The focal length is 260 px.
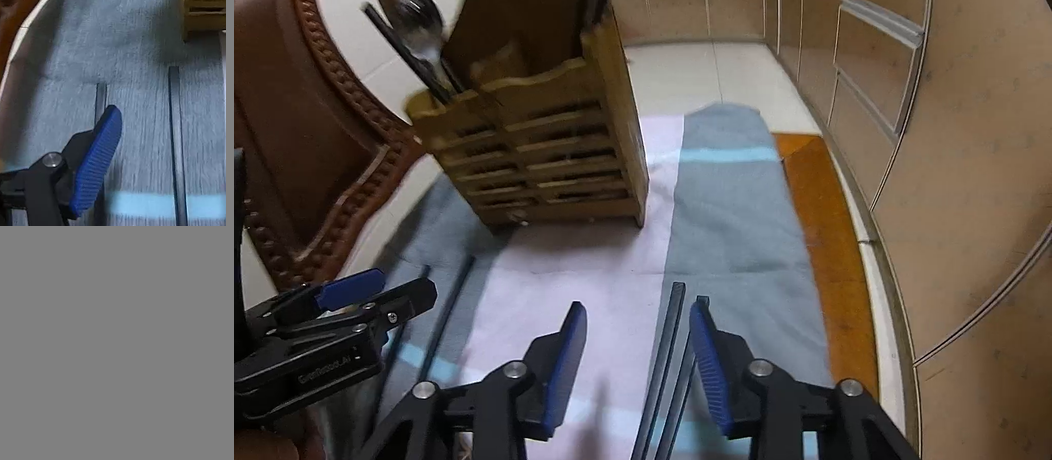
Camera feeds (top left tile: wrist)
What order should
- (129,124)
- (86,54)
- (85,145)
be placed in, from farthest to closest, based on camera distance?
1. (86,54)
2. (129,124)
3. (85,145)

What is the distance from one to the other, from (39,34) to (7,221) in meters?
0.157

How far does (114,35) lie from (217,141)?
11.5 centimetres

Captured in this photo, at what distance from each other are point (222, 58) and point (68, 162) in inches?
5.72

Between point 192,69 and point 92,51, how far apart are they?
8.0 cm

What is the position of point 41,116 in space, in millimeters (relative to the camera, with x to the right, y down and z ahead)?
(-53, 5, 191)

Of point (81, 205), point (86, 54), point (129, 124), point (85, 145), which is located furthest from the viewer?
point (86, 54)

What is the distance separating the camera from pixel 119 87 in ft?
0.624

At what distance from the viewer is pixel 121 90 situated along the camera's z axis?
0.621 feet

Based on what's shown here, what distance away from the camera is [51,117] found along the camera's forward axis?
0.190 metres

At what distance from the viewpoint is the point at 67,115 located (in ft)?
0.618

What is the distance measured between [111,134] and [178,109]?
0.239ft

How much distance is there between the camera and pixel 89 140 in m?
0.103

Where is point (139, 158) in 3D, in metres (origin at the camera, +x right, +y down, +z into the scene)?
(0.016, 0.030, 0.170)

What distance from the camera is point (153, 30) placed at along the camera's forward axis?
0.668 ft

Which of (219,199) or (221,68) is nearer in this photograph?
(219,199)

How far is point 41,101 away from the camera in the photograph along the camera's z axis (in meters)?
0.195

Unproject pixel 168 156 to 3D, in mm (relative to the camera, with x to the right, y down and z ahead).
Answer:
(34, 28, 166)

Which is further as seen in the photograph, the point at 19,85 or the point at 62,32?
the point at 62,32

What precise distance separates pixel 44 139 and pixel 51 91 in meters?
0.037

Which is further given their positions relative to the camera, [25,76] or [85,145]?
[25,76]

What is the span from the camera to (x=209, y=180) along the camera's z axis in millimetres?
155

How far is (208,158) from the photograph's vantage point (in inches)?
6.31
